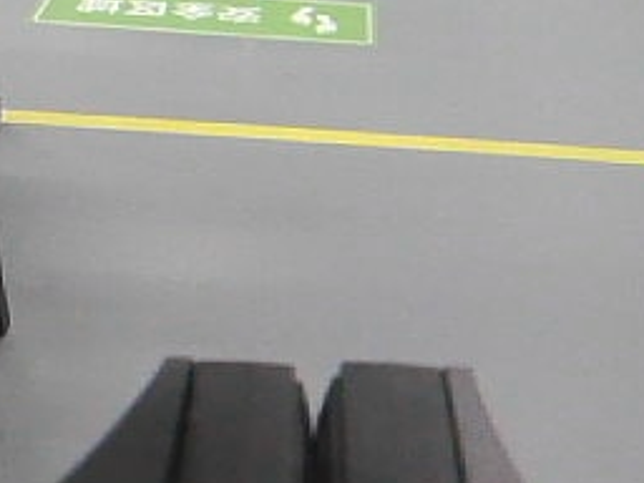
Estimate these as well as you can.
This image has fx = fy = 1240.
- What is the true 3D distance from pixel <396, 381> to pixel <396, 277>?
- 1.85 m
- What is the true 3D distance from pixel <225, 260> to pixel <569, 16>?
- 1.48 m
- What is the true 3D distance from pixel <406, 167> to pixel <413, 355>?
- 0.61 m
